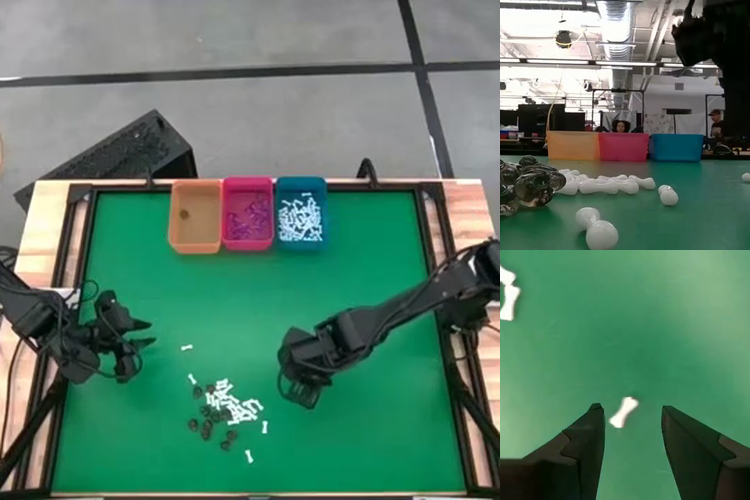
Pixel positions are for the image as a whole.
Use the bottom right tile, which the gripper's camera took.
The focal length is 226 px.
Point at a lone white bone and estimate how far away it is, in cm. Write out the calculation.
Pixel: (624, 412)
Edges: (613, 426), (633, 397)
Apparent size = √((633 − 613)² + (426 − 397)²) = 35 px
Physical size ≈ 3.0 cm
Depth = focal length × physical size / apparent size = 226 × 3.0 / 35 = 19.4 cm
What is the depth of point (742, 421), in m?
0.17
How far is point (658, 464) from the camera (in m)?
0.18
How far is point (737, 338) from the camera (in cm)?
15.8
